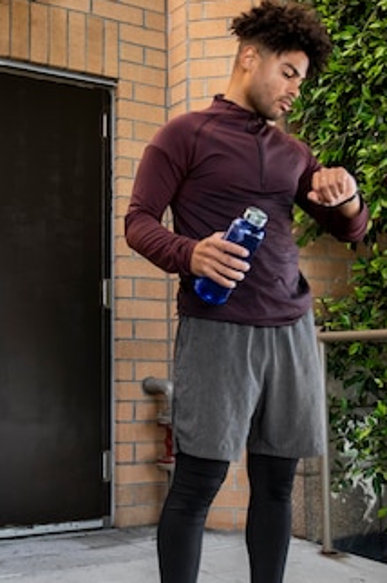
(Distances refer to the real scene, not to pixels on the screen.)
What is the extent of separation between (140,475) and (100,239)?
111 centimetres

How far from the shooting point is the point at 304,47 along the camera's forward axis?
2059mm

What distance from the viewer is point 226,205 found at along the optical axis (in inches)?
80.0

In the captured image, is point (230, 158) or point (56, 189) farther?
point (56, 189)

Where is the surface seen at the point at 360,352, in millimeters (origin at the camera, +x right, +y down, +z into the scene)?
(723, 263, 3591)

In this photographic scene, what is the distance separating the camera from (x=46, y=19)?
3.67 meters

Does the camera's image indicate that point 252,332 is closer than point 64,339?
Yes

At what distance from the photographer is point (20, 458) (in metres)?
3.48

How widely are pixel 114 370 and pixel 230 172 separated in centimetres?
191

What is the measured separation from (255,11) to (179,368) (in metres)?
0.91

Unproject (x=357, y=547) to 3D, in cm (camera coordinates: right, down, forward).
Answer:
(76, 120, 388)

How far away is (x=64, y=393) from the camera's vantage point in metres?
3.63

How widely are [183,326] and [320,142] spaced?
1.88 m

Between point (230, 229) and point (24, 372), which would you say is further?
point (24, 372)

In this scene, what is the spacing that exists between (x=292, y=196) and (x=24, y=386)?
1.81m

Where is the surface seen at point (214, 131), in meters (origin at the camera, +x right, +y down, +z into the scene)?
(0.05, -0.40, 2.03)

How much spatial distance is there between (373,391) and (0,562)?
1.71 meters

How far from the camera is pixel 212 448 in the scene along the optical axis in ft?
6.30

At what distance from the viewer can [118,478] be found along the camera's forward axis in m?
3.72

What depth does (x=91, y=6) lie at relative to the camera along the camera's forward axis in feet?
12.6

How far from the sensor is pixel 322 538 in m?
3.47
